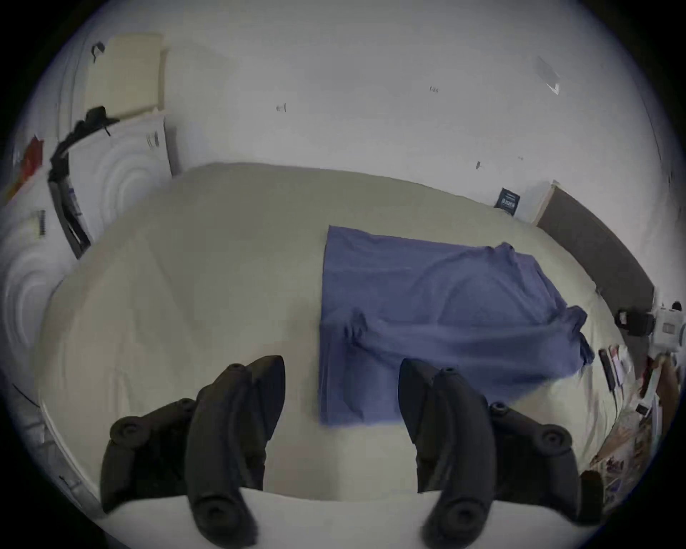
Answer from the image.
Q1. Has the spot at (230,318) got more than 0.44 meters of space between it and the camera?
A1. no

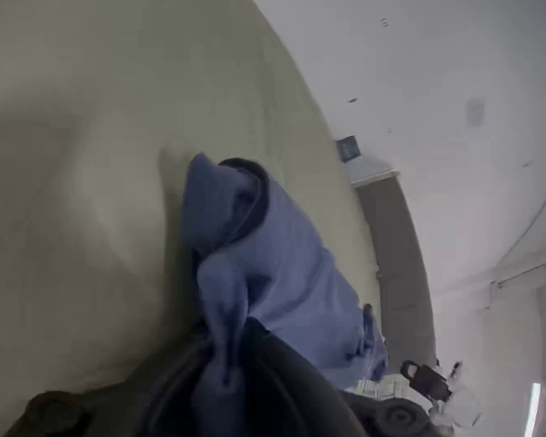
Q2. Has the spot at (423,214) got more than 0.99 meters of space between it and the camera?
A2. yes

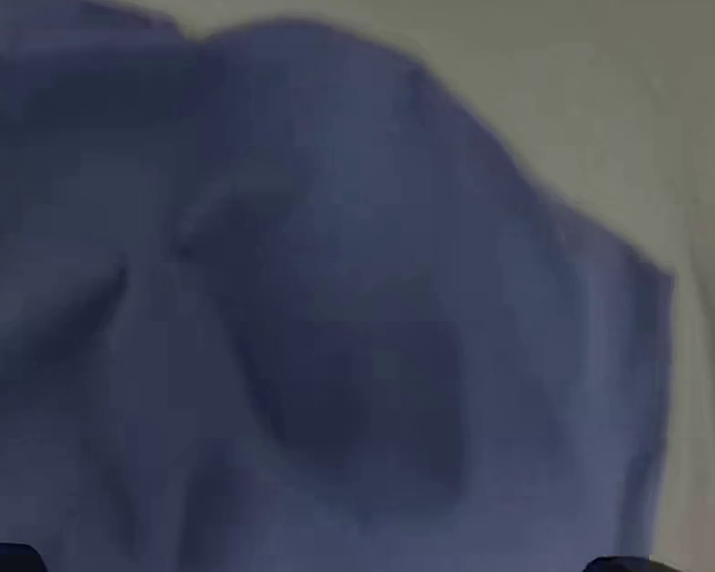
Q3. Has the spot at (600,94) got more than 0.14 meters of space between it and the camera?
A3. yes

